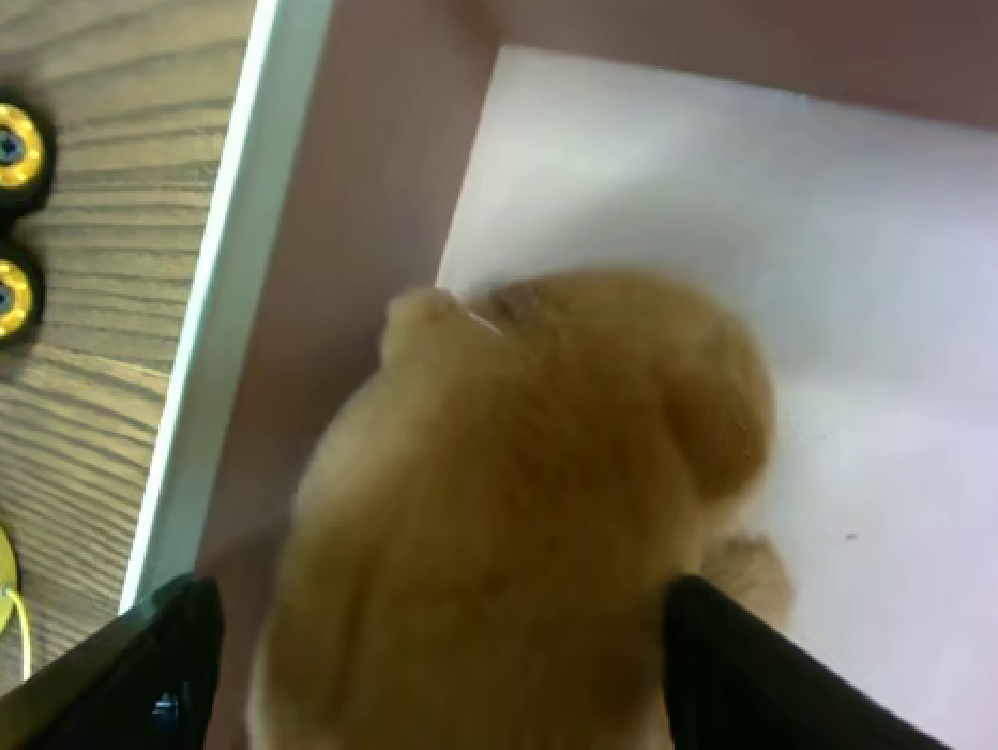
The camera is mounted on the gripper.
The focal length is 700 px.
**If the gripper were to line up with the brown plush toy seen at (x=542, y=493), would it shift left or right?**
right

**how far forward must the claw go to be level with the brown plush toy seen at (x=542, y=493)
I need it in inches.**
0.2

